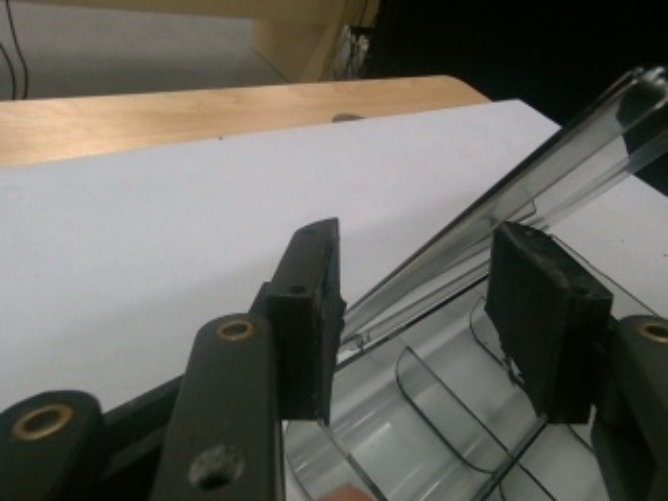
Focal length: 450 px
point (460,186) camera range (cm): 35.5
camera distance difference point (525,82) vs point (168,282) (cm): 75.1
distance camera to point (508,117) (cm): 49.3
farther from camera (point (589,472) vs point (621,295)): point (621,295)
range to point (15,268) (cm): 20.5
